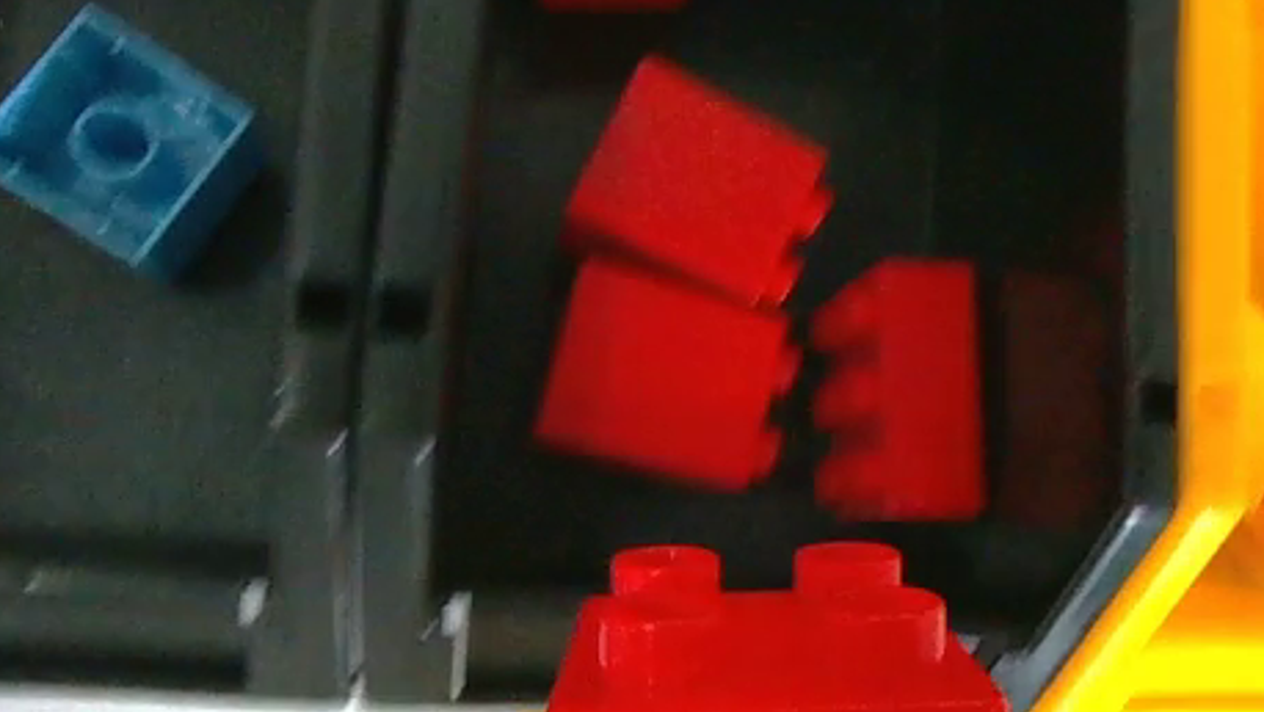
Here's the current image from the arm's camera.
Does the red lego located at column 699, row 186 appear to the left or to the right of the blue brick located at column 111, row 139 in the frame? right
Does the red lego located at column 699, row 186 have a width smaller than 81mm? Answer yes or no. yes
